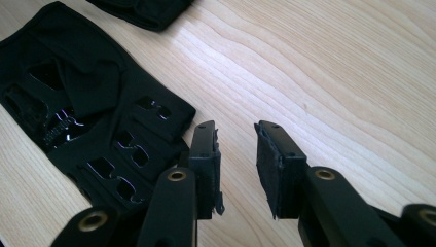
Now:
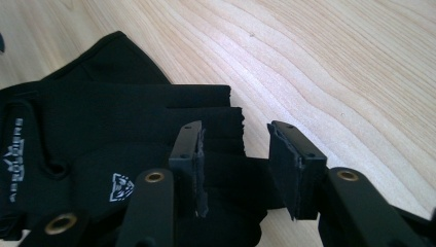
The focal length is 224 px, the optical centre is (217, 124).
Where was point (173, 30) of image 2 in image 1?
out of view
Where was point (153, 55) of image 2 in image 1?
[93, 19]
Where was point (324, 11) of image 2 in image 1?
out of view
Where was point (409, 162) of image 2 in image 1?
[297, 64]
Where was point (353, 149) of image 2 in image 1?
[258, 63]
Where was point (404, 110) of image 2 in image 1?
[292, 31]
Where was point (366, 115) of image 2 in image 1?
[266, 38]
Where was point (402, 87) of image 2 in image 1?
[289, 15]
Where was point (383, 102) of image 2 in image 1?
[277, 27]
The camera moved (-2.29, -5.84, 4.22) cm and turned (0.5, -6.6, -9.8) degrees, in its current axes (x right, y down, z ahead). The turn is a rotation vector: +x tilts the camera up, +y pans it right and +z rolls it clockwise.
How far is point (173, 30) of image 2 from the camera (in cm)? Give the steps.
Match in image 1: out of view, so can't triangulate
Depth ≈ 18.6 cm
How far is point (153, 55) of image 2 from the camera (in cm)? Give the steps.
Match in image 1: (93, 19)
Lens distortion: small
Corrected for the turn = (93, 19) rotated by (-0.5, 6.6, 9.8) degrees = (143, 10)
Parallax in y = 10 - 55 = -45 px
Pixels from centre = 10 - 124 = -114 px
Depth = (focal length · move down - pixels from centre · move ahead) / parallax = (224 · (-5.84) - (-114) · 4.22) / (-45) = (-1308.16 - (-481.08)) / (-45) = -827.08 / (-45) = 18.4 cm
